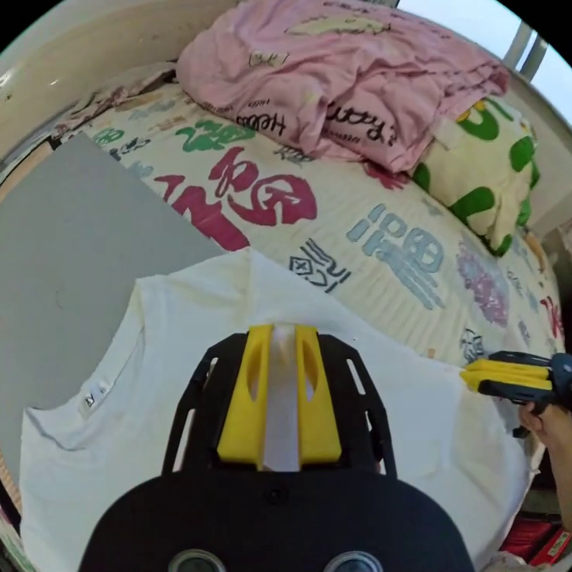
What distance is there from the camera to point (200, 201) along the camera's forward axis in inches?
12.02

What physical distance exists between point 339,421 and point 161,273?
0.25 meters

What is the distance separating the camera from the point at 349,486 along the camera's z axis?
39mm

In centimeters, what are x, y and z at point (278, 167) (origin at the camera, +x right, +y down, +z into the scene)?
(-1.2, -21.8, 37.1)

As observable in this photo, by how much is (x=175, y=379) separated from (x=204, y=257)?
0.14 metres

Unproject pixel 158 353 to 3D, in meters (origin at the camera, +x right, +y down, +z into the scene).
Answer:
(-0.129, 0.064, 0.189)

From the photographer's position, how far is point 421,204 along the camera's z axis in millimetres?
411

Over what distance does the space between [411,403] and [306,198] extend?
1.065 feet

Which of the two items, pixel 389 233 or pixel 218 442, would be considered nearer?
pixel 218 442

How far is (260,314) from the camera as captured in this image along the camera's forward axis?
22.7 cm

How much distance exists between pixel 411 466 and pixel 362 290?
0.23 metres

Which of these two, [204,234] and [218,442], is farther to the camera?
[204,234]

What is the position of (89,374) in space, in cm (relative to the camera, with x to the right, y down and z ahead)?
(-21.8, 8.7, 16.6)

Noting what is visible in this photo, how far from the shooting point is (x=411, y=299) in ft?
0.91

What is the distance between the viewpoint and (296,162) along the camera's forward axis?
1.274 feet

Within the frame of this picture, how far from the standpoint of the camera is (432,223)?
15.12 inches

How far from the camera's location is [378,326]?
0.25 m

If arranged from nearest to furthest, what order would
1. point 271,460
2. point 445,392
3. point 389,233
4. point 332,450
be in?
1. point 332,450
2. point 271,460
3. point 445,392
4. point 389,233

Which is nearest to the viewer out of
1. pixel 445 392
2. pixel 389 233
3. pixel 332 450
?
pixel 332 450

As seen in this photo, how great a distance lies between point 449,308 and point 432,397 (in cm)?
14.8

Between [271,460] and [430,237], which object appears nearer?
[271,460]

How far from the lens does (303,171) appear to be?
0.37 metres

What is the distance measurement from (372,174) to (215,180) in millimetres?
318
